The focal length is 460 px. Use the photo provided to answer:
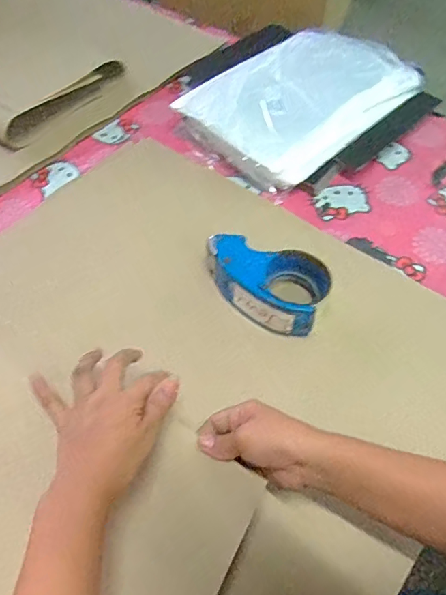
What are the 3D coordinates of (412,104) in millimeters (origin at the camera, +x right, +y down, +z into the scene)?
(306, -312, 743)

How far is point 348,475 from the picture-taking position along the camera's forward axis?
0.369m

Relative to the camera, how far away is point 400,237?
0.637 m

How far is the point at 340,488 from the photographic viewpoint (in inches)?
14.67

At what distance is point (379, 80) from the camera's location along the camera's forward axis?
0.768 metres

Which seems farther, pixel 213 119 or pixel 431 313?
pixel 213 119

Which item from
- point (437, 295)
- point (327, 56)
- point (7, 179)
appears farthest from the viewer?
point (327, 56)

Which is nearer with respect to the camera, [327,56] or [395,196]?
[395,196]

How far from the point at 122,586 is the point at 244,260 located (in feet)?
1.116

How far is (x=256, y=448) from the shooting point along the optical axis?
389mm

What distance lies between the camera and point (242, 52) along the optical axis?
34.69 inches

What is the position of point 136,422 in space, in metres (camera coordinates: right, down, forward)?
(-0.070, 0.101, 0.375)

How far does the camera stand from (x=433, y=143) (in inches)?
29.39

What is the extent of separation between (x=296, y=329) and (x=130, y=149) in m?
0.425

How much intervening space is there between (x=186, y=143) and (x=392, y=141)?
334 mm

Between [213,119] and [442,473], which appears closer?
[442,473]

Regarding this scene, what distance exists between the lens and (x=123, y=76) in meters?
0.829

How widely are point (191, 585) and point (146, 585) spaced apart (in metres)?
0.035

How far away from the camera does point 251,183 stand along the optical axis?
0.694 metres

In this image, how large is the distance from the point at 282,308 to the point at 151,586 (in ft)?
0.949

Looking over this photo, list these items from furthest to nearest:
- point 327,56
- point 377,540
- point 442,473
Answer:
point 327,56 > point 377,540 > point 442,473

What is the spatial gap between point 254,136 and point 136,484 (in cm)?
50.2

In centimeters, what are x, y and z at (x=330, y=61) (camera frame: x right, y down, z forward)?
(18.0, -39.5, 77.1)
